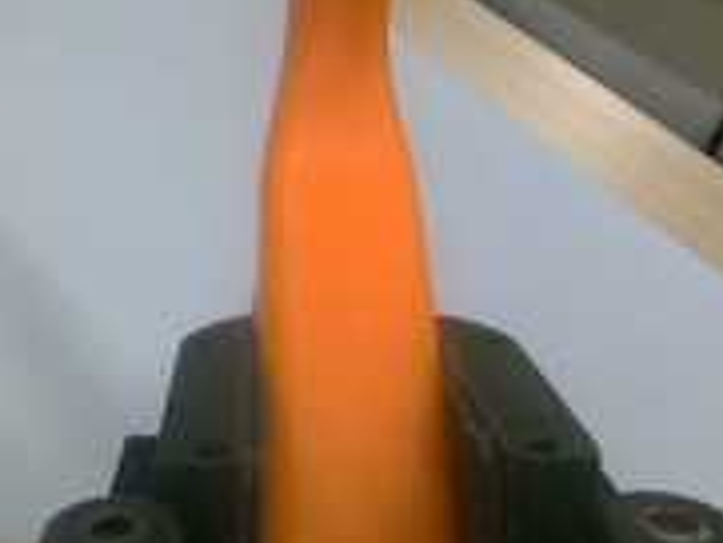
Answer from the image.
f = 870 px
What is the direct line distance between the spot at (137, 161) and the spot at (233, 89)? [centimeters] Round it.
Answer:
6 centimeters
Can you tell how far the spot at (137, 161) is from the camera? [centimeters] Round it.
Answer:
26 centimeters
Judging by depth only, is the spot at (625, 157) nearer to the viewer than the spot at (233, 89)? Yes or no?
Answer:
no
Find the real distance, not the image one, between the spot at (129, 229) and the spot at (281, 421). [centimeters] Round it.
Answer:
17 centimeters
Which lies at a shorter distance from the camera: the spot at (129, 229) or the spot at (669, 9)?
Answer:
the spot at (129, 229)
